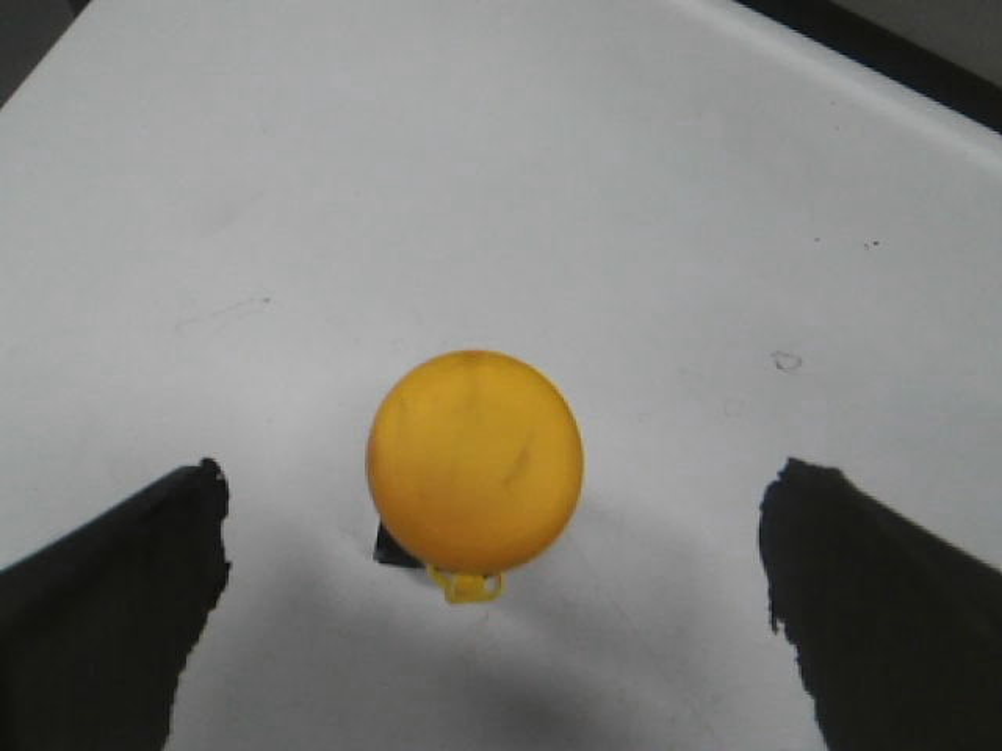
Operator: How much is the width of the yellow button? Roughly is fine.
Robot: 4 cm
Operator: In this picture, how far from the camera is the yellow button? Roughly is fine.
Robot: 13 cm
